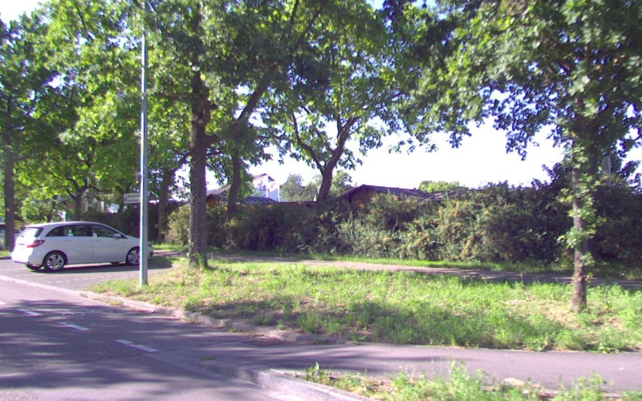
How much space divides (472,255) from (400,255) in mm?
2512

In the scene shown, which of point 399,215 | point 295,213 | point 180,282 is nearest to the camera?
point 180,282

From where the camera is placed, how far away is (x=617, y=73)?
24.5 feet

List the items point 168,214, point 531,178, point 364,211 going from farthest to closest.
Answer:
point 168,214 → point 364,211 → point 531,178

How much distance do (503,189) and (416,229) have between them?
10.1ft

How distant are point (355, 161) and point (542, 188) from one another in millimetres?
12546

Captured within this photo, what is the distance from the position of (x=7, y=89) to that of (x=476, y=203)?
817 inches

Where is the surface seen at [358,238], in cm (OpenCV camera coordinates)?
(141, 136, 1989)

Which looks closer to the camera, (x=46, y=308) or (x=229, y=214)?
(x=46, y=308)

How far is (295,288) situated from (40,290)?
7.48 metres

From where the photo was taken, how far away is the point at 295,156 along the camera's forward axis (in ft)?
101

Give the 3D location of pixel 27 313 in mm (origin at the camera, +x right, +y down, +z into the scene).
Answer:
(-4935, 1870, 9726)

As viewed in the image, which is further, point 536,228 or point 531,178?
point 531,178

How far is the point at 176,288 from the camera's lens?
11.7 metres

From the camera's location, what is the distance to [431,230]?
714 inches

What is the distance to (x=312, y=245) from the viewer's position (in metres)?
21.4

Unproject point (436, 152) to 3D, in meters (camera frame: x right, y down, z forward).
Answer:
(4.54, -1.82, 21.06)

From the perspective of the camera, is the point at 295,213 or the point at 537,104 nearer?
the point at 537,104

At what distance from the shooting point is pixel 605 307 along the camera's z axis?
24.2 ft

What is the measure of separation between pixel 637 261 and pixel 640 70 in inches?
359

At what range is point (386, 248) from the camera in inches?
736

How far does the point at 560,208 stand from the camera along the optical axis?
15023mm

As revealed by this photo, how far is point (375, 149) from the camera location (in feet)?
91.4
